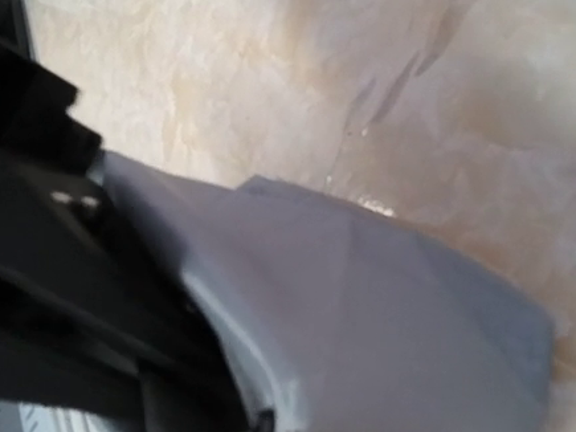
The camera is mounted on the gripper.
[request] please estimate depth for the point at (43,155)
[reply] The point at (43,155) sits about 17.9 centimeters away.
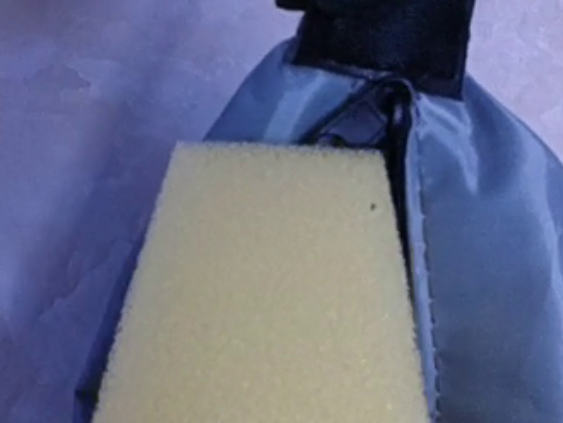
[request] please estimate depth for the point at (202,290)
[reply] The point at (202,290) sits about 6.2 centimeters away.
